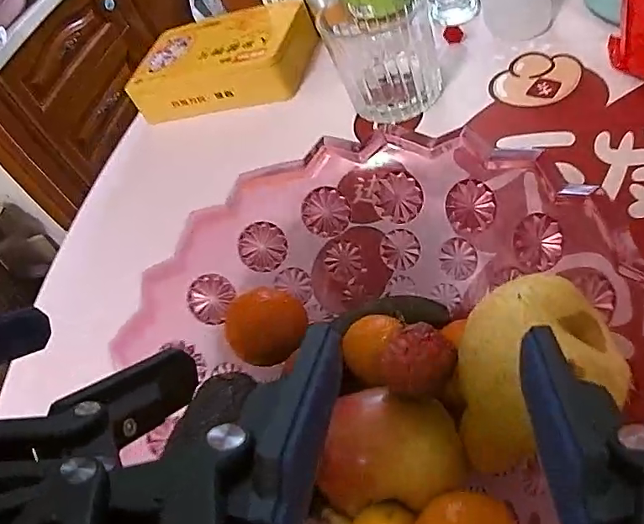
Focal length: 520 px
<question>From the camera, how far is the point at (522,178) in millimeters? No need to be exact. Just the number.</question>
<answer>240</answer>
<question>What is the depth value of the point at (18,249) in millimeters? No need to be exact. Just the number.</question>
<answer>1284</answer>
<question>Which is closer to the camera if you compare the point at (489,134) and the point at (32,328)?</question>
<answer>point at (32,328)</answer>
